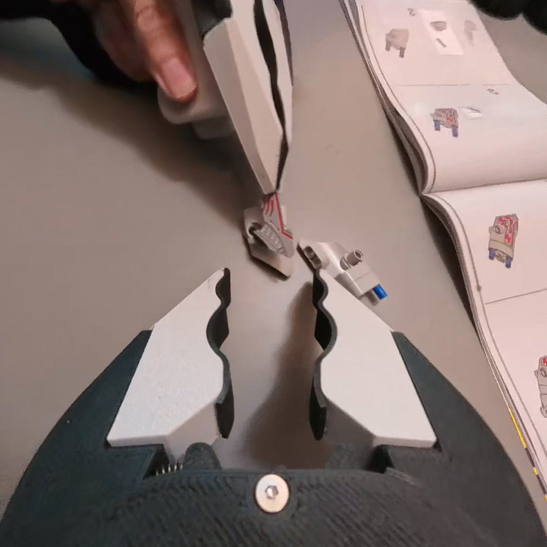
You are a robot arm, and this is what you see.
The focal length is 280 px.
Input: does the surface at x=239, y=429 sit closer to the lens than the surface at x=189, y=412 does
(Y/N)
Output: N
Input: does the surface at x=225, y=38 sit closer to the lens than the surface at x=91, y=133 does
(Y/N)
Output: Y
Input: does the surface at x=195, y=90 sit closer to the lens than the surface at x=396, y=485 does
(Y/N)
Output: N
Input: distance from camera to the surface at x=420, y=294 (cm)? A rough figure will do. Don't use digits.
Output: seventeen centimetres
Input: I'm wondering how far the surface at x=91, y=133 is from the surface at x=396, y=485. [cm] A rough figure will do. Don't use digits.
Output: twenty-two centimetres
